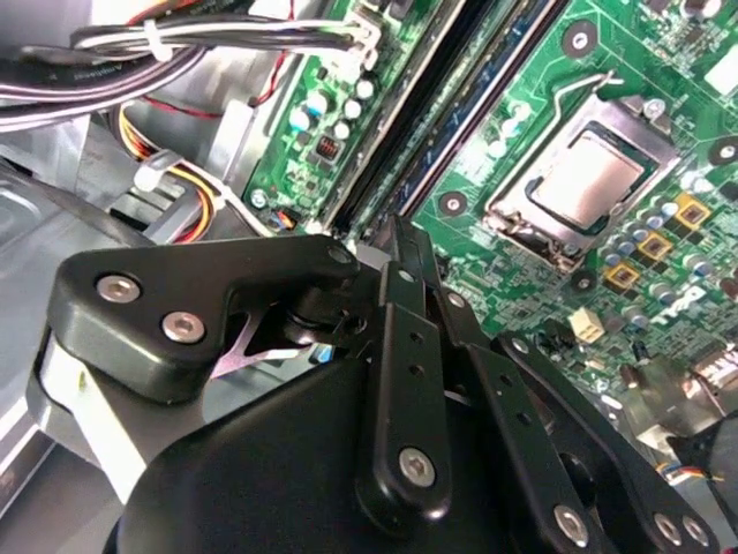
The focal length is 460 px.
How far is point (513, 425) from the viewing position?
8.3cm

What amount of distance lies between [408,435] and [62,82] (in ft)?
0.412

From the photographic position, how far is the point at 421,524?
0.061m

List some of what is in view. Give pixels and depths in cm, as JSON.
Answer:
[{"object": "processor socket", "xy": [581, 179], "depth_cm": 18.1}]

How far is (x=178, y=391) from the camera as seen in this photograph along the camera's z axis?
73mm

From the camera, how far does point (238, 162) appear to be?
0.204 metres

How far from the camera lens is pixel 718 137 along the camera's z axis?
0.565 feet

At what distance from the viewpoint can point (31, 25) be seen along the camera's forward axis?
0.187 m

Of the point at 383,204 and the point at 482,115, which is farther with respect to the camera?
the point at 383,204

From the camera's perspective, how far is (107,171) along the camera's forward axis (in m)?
0.175

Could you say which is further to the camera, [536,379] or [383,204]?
[383,204]

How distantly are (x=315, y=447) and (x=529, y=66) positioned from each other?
0.507 ft

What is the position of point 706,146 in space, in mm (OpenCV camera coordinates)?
(131, -49, 174)

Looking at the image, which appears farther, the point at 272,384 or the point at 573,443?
the point at 272,384

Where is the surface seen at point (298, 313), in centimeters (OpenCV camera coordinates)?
(-1.7, 1.0, 11.3)

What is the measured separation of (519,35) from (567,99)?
31mm

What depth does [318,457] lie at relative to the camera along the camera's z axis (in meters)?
0.067

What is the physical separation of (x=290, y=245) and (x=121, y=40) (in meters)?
0.071
